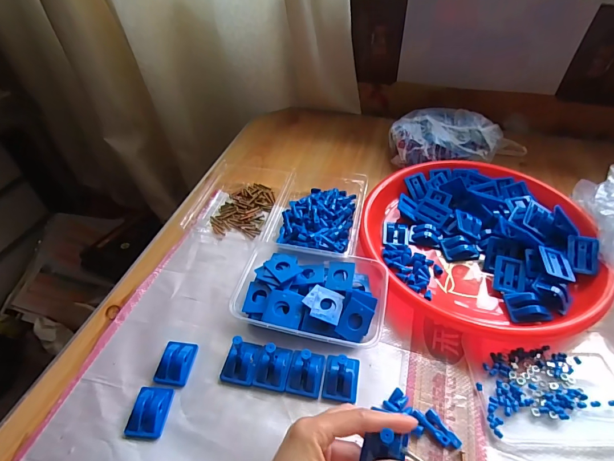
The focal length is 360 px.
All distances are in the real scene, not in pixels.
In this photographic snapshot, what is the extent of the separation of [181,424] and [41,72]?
0.946 meters

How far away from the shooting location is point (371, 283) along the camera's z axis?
16.91 inches

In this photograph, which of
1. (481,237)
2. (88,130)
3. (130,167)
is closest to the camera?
(481,237)

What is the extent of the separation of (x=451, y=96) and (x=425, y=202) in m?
0.327

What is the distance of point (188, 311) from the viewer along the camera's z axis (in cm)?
43.6

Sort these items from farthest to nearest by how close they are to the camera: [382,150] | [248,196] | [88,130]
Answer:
[88,130]
[382,150]
[248,196]

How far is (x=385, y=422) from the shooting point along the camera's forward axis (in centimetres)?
27.7

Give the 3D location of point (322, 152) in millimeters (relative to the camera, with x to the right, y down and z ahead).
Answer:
(29, -145, 674)

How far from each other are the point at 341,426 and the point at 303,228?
0.892 ft

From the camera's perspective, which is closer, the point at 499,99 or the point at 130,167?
the point at 499,99

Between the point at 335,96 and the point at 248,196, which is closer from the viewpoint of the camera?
the point at 248,196

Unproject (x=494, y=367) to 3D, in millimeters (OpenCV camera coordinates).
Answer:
(192, 140, 370)

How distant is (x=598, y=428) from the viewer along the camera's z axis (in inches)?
13.09

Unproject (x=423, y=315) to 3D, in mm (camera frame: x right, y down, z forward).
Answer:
(135, 99, 418)

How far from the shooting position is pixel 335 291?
412 millimetres

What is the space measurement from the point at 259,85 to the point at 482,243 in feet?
1.743

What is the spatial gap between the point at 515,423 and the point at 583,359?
0.364ft

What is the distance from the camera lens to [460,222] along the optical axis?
489 mm

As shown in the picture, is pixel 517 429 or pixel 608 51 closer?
pixel 517 429

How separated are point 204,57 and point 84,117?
38.9 centimetres

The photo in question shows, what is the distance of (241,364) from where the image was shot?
371mm

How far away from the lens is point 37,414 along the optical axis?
355mm

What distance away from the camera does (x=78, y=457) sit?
0.324 metres
